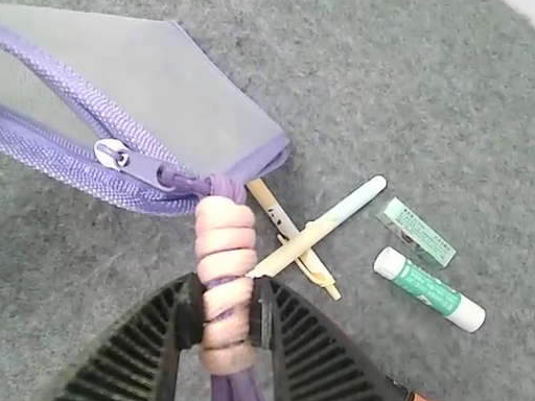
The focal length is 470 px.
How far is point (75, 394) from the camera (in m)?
0.083
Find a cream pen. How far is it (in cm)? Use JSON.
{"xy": [320, 232], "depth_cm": 32.3}
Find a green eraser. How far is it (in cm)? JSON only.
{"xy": [419, 232], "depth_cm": 33.7}
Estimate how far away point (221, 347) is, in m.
0.122
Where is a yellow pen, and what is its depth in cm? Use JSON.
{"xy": [278, 218], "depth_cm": 32.8}
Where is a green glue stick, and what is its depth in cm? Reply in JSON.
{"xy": [429, 289], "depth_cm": 32.2}
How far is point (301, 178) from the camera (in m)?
0.344
